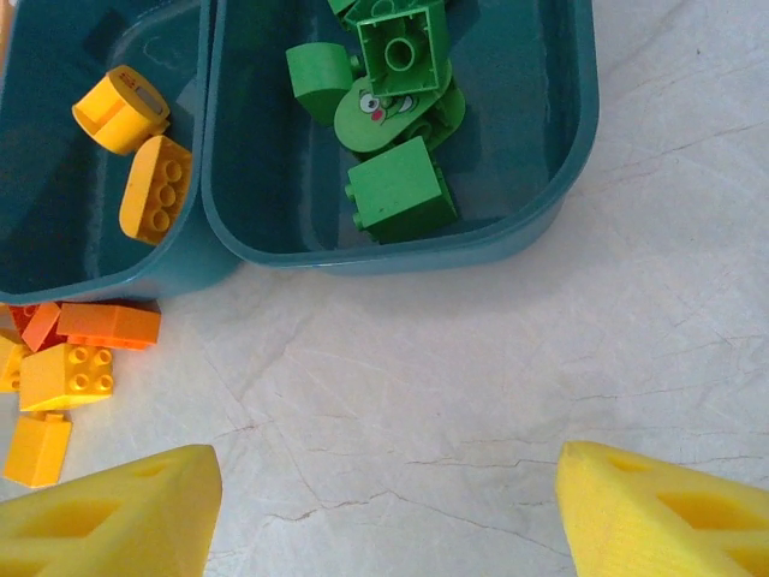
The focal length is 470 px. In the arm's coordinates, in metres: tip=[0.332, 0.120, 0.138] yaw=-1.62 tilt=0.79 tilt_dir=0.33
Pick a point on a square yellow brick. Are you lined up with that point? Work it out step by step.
Square yellow brick: at (67, 375)
Where the gripper would land if lowered vertically: (487, 440)
Gap right in the picture ≈ -0.234 m
Gap up in the picture ≈ 0.035 m
Picture right, in the arm's axes = (cos(yaw), sin(yaw)) = (cos(-1.62), sin(-1.62)) = (-0.049, -0.999)
Picture up, in the arm's axes = (-sin(yaw), cos(yaw)) = (0.999, -0.049)
Move = gap right × picture right + gap up × picture up = -0.234 × (-0.049, -0.999) + 0.035 × (0.999, -0.049) = (0.046, 0.232) m
Goal = tip + move = (0.332, 0.120) + (0.046, 0.232) = (0.378, 0.352) m
Distance to move = √(0.046² + 0.232²) = 0.237 m
Lined up (within 0.02 m)? 0.237 ≥ 0.02, so no
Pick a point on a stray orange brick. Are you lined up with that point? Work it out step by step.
Stray orange brick: at (97, 325)
Where the gripper would land if lowered vertically: (487, 440)
Gap right in the picture ≈ -0.210 m
Gap up in the picture ≈ 0.062 m
Picture right, in the arm's axes = (cos(yaw), sin(yaw)) = (cos(-1.62), sin(-1.62)) = (-0.049, -0.999)
Picture up, in the arm's axes = (-sin(yaw), cos(yaw)) = (0.999, -0.049)
Move = gap right × picture right + gap up × picture up = -0.210 × (-0.049, -0.999) + 0.062 × (0.999, -0.049) = (0.072, 0.207) m
Goal = tip + move = (0.332, 0.120) + (0.072, 0.207) = (0.404, 0.327) m
Distance to move = √(0.072² + 0.207²) = 0.219 m
Lined up (within 0.02 m)? 0.219 ≥ 0.02, so no
